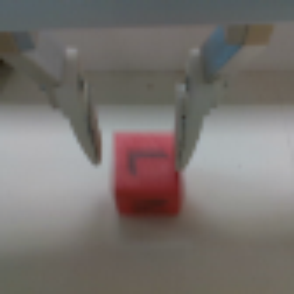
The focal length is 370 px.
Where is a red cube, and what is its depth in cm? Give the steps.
Position in the image: (148, 180)
Edges: (148, 134), (148, 211)
Span in the image = 211 - 134 = 77 px
Physical span ≈ 4.1 cm
Depth = focal length · physical span / span in the image = 370 · 4.1 / 77 = 19.7 cm
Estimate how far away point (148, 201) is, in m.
0.192
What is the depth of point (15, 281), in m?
0.187
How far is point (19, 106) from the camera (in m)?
0.270
